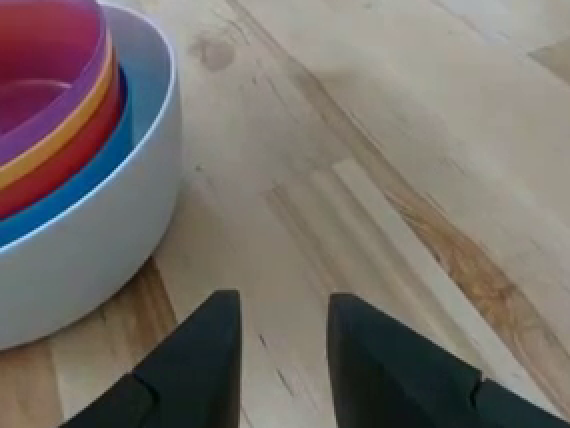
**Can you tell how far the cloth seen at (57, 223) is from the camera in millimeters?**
No cloth in view, so I can't say.

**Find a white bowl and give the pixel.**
(45, 255)

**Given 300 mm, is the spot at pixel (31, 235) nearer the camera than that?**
yes

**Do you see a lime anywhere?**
no

